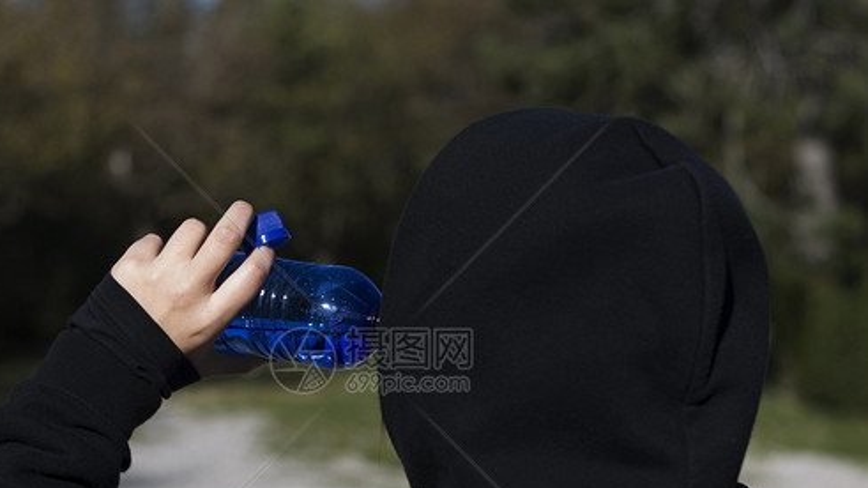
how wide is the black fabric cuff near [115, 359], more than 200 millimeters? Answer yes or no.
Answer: no
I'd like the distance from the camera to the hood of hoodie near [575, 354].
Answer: 1094 millimeters
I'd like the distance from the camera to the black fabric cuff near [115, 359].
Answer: 1160 millimeters
